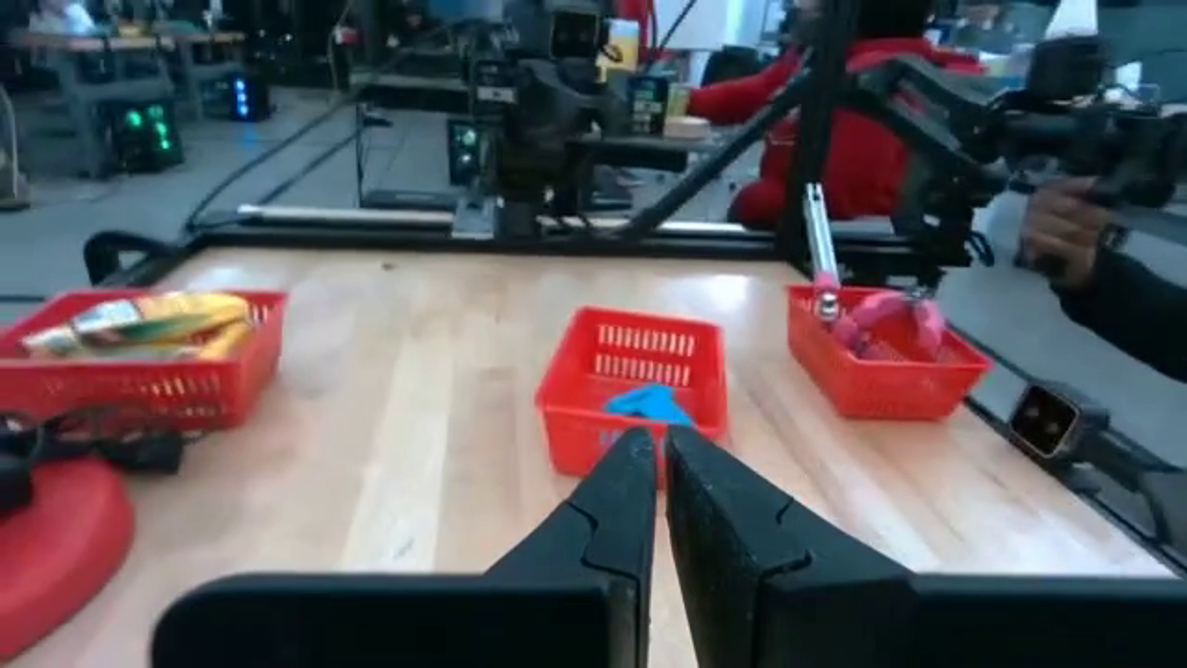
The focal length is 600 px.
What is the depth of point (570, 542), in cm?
6.4
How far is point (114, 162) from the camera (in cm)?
357.5
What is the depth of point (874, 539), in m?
0.355
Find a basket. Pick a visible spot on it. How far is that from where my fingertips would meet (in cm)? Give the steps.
Where the fingertips would meet: pixel (654, 446), depth: about 11.0 cm
Basket: pixel (904, 386), depth: about 45.0 cm
Ahead = object depth - fingertip depth = 45.0 - 11.0 = 34.0 cm
Right of the fingertips: about 22.0 cm
Down from the fingertips: about 1.5 cm
Distance = sqrt(ahead^2 + right^2 + down^2) = sqrt(34.0^2 + 22.0^2 + 1.5^2) = 40.5 cm
